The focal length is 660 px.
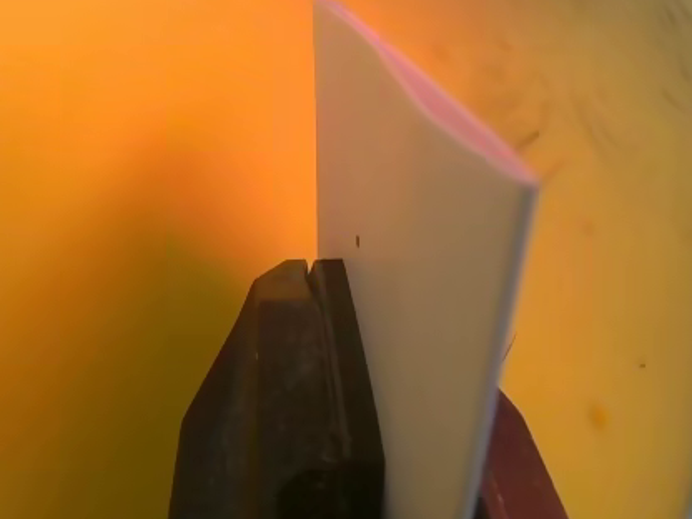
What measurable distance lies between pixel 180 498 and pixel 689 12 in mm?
359

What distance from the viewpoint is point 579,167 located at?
0.682 feet

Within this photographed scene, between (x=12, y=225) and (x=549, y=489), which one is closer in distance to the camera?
(x=549, y=489)

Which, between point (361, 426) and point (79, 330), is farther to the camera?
point (79, 330)

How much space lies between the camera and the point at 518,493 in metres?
0.06

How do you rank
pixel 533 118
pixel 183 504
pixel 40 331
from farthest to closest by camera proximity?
pixel 533 118 > pixel 40 331 > pixel 183 504

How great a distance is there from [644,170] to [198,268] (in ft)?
0.59

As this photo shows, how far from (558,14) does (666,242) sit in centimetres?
8.9

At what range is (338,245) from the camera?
8.2cm

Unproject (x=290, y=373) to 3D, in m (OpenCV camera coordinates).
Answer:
(-0.006, 0.012, 0.068)

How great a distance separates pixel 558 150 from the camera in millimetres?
204

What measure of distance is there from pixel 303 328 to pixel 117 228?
48 millimetres

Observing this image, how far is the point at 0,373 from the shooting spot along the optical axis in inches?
3.45

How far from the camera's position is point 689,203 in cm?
24.6

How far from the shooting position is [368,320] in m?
0.07

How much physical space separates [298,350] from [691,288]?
0.622ft

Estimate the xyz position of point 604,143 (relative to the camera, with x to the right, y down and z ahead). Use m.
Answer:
(0.084, -0.038, 0.224)

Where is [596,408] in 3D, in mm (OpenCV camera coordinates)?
(60, 36, 167)

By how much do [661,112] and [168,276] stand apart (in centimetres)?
22.4

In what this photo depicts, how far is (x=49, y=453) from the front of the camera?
0.288 feet

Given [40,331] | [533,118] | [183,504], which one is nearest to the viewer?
[183,504]

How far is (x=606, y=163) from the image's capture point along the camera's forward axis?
219mm

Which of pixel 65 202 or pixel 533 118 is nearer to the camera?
pixel 65 202
